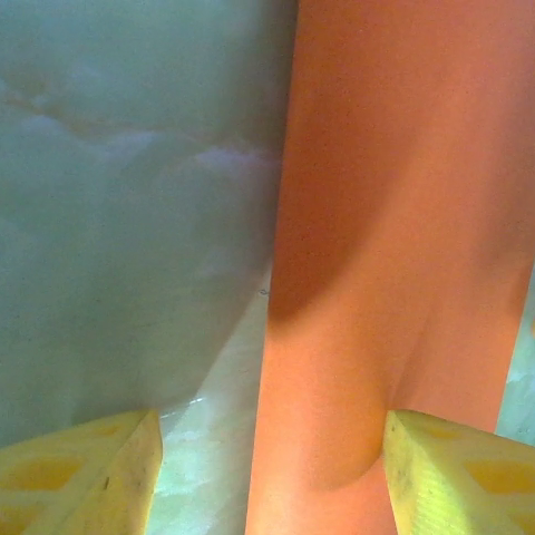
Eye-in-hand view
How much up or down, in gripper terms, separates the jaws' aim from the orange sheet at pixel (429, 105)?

55 millimeters up.

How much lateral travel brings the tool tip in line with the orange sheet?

38 millimeters right.

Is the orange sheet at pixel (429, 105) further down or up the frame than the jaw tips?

Up.

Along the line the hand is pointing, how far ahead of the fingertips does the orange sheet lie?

45 millimeters.

